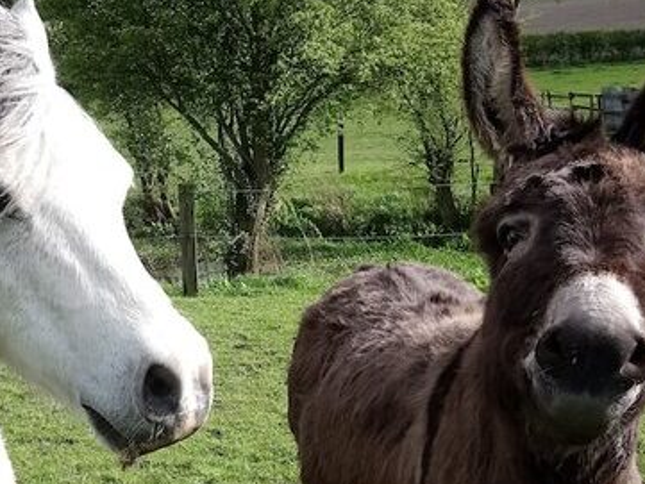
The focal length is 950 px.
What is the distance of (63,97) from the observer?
2.02 m

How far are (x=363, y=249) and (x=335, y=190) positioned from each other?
2634mm

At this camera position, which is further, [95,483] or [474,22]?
[95,483]

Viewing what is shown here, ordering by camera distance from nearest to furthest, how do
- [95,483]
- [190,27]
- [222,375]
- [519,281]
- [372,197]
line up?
[519,281]
[95,483]
[222,375]
[190,27]
[372,197]

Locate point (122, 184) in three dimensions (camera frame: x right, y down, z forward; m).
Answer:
(-0.43, -0.12, 2.04)

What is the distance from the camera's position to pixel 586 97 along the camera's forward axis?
30.1 meters

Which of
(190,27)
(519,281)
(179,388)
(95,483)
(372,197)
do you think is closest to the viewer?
(179,388)

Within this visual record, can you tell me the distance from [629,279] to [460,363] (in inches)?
36.1

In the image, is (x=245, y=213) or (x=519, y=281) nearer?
(x=519, y=281)

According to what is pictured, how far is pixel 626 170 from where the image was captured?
237cm

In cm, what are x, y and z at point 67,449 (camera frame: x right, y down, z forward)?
(-176, 143, 634)

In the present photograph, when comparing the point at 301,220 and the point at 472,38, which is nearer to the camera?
the point at 472,38

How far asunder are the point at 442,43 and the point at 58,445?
451 inches

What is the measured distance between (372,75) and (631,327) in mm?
13690

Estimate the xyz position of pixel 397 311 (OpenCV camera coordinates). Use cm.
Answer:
(29, 28, 381)

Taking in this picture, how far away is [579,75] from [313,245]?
86.4 ft

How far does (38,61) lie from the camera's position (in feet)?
6.65

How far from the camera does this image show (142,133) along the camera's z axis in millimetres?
15883

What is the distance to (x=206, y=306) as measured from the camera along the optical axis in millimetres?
10881

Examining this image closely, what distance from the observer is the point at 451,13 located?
16.7 m

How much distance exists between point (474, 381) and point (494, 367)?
0.25 meters

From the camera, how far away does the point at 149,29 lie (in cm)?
1462

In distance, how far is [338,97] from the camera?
15.5 meters
